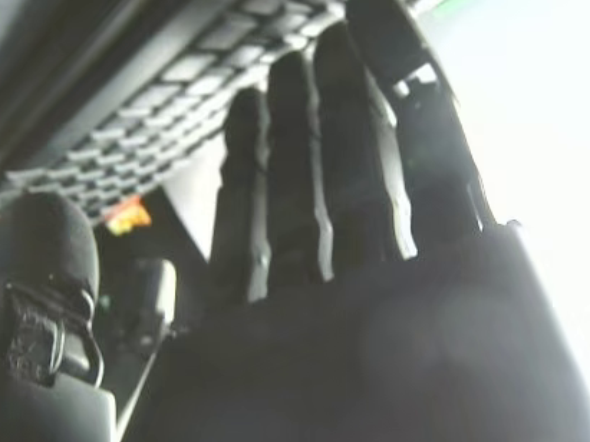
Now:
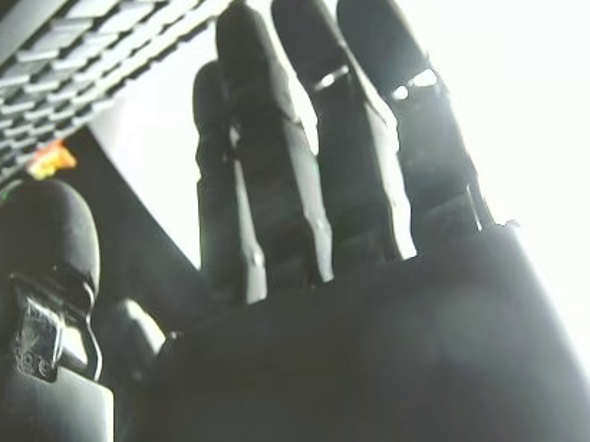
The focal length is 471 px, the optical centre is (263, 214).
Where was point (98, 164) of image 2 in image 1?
[169, 222]
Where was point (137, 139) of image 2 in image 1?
[206, 200]
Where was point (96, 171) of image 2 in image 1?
[167, 229]
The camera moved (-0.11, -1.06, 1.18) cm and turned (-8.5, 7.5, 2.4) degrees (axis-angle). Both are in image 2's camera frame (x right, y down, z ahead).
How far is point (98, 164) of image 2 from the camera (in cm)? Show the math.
Match in image 1: (169, 222)
Lens distortion: small
Corrected for the turn = (169, 222) rotated by (8.5, -7.5, -2.4) degrees = (101, 156)
Parallax in y = 156 - 164 = -8 px, too small to triangulate
Depth by eye ≈ 52.8 cm
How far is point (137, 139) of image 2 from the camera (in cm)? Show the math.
Match in image 1: (206, 200)
Lens distortion: small
Corrected for the turn = (206, 200) rotated by (8.5, -7.5, -2.4) degrees = (139, 132)
Parallax in y = 132 - 139 = -7 px, too small to triangulate
Depth by eye ≈ 50.0 cm
